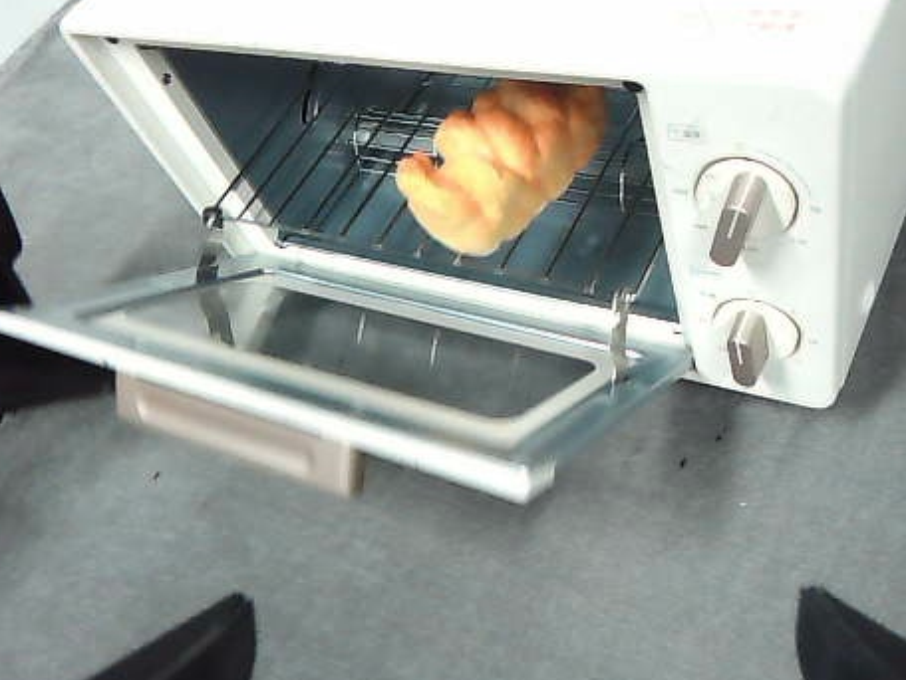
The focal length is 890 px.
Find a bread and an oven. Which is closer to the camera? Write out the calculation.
Bread: pixel (499, 158), depth ≈ 37.7 cm
Oven: pixel (807, 50), depth ≈ 27.7 cm
Depths: 27.7 < 37.7
Closer: oven
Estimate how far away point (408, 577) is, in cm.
43.9
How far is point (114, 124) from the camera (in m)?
0.74
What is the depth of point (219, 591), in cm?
46.2
